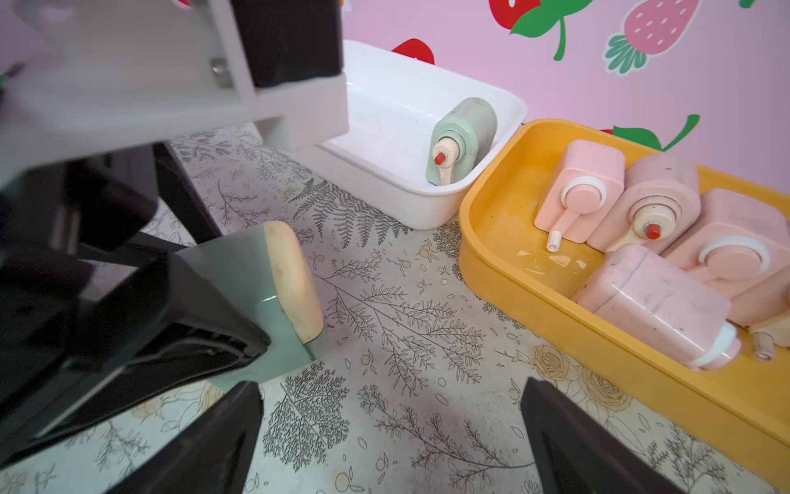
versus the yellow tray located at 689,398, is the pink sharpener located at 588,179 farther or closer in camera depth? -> Farther
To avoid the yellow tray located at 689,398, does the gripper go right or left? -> Left
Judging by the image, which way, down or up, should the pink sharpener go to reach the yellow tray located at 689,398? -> Down
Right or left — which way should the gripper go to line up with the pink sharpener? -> Right
